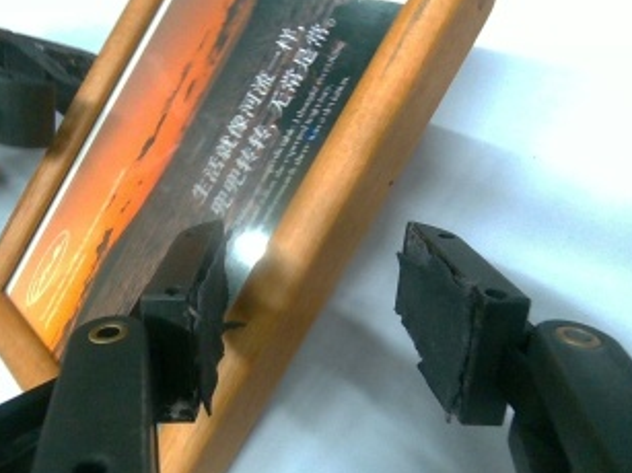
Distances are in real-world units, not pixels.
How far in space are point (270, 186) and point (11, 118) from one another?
0.090 metres

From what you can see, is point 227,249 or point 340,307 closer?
point 227,249

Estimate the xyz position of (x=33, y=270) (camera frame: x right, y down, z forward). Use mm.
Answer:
(-102, 12, 151)

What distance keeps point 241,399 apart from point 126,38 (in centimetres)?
13.3

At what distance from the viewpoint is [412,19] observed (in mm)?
109

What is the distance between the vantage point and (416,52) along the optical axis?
0.108m

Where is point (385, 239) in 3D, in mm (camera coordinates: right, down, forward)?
(22, 1, 147)

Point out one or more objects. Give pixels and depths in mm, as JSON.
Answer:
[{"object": "sheet", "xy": [593, 147], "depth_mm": 143}]

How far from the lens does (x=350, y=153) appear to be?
0.108m

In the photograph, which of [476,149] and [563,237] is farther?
[476,149]

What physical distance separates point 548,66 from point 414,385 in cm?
11.7

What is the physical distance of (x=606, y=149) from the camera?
14.1cm

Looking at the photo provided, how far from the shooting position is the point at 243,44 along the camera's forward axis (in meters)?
0.134

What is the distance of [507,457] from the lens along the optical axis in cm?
11.2

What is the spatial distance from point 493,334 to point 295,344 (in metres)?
0.057

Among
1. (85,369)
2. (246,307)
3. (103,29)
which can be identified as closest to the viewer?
(85,369)

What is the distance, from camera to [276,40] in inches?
5.08

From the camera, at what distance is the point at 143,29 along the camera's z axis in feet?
0.511
